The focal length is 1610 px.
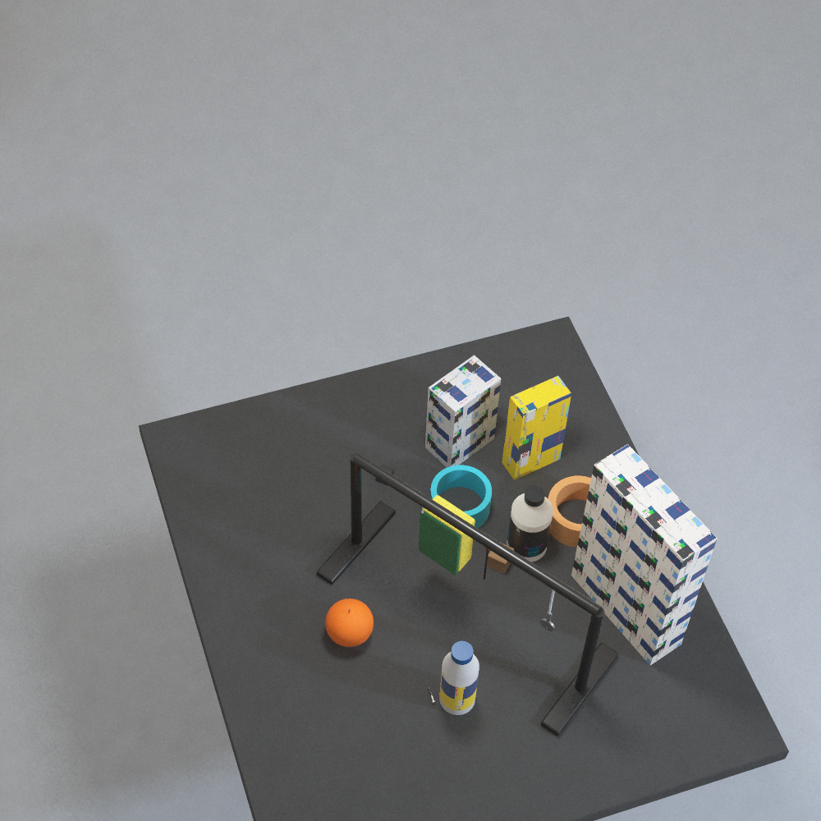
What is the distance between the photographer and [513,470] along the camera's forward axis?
2.53 metres

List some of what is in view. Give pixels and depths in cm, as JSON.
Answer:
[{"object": "bottle", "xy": [530, 524], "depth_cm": 237.9}, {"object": "box", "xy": [462, 412], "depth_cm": 244.6}]

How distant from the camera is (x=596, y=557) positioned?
234.3cm

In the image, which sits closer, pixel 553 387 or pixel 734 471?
pixel 553 387

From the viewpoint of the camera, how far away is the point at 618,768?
7.445ft

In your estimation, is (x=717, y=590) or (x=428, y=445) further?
(x=717, y=590)

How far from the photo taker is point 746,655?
125.09 inches

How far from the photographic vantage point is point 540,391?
2431mm

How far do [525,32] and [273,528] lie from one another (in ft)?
7.11

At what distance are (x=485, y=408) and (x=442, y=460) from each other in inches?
4.81

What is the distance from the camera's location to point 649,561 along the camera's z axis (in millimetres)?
2205

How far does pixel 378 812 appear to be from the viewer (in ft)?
7.29

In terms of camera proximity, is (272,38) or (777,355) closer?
(777,355)

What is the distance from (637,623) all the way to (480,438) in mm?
409

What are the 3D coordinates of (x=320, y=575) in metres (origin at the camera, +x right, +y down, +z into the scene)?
(-0.136, 0.248, 2.432)

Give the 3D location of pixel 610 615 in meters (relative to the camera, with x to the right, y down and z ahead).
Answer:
(0.297, 0.305, 2.398)

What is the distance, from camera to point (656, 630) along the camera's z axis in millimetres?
2290

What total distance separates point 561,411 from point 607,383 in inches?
44.22
